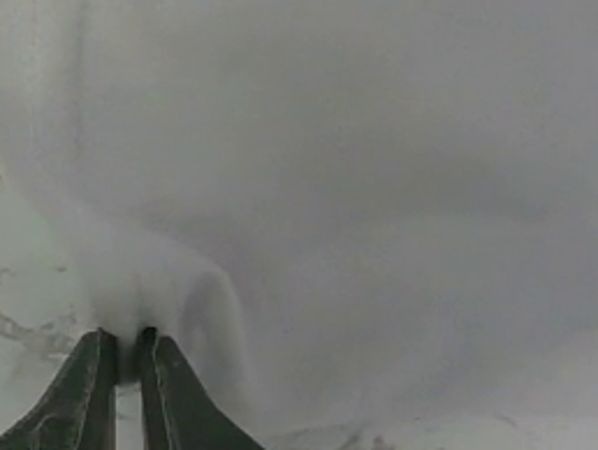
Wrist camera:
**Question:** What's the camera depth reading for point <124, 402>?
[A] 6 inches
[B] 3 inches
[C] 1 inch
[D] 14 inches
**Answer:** A

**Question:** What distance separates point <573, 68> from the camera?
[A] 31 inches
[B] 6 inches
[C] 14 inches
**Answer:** B

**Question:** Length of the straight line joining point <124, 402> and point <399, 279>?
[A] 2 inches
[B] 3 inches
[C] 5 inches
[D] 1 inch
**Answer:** A

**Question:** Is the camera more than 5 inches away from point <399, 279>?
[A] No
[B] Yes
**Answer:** B

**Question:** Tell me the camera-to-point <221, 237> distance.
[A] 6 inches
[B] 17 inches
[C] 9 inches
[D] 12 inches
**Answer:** A

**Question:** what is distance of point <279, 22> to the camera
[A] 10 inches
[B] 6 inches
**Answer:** B

